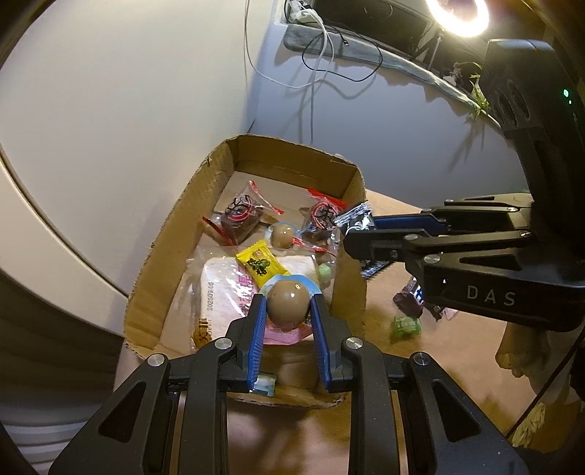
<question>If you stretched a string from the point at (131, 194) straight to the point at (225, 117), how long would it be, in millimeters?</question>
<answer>I'd say 277 millimeters.</answer>
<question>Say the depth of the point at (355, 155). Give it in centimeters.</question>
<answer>The point at (355, 155) sits about 68.1 centimeters away.</answer>
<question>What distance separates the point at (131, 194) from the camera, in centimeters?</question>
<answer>Somewhere near 16.3 centimeters.</answer>
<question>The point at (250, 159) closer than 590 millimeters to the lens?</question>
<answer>yes</answer>
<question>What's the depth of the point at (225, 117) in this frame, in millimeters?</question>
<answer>The depth is 363 millimeters.</answer>
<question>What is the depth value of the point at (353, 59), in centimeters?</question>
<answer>Its depth is about 41.6 centimeters.</answer>
